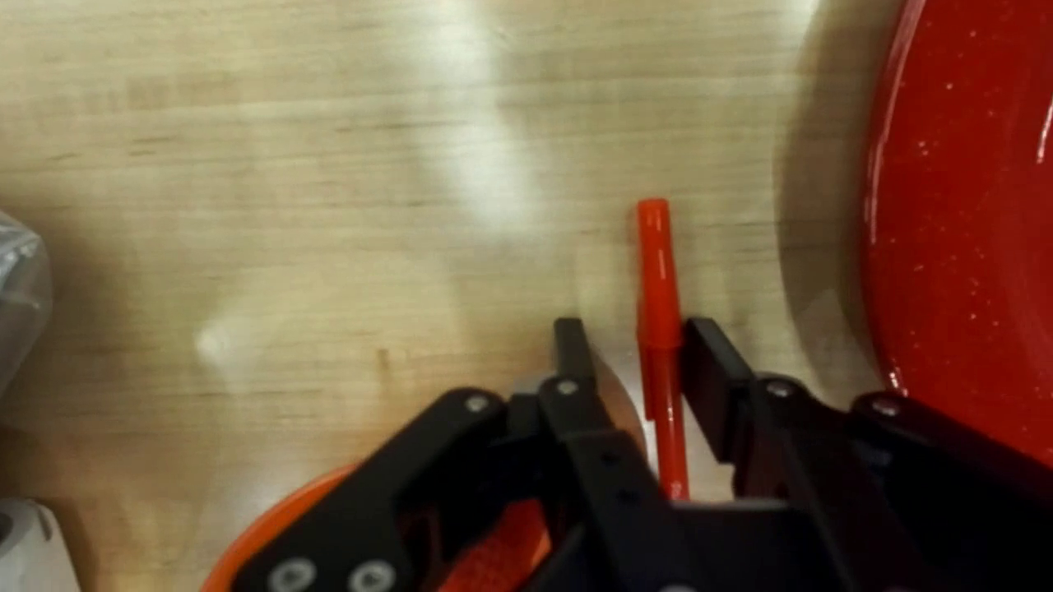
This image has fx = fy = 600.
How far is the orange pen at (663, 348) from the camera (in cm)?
16.5
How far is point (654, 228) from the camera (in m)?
0.153
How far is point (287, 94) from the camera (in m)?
0.154
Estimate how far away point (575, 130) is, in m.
0.152
